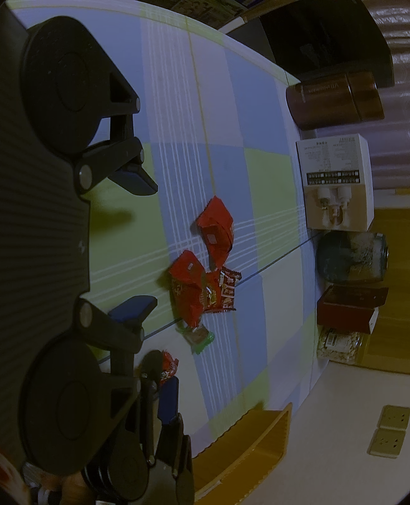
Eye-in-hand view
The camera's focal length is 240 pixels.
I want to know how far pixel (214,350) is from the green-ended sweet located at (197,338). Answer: 5.4cm.
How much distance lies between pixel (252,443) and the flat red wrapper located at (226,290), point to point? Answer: 23.4cm.
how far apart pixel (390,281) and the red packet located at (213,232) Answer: 53.8cm.
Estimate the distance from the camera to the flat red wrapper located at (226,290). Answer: 27.1cm.
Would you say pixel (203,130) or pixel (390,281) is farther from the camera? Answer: Pixel (390,281).
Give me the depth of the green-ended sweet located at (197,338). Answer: 23.6cm.
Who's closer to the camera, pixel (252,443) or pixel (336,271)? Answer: Pixel (252,443).
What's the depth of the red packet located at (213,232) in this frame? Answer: 24.4cm.
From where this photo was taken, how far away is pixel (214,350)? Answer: 27.5cm.
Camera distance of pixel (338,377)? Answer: 58.9cm.
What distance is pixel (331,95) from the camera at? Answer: 34.4cm.
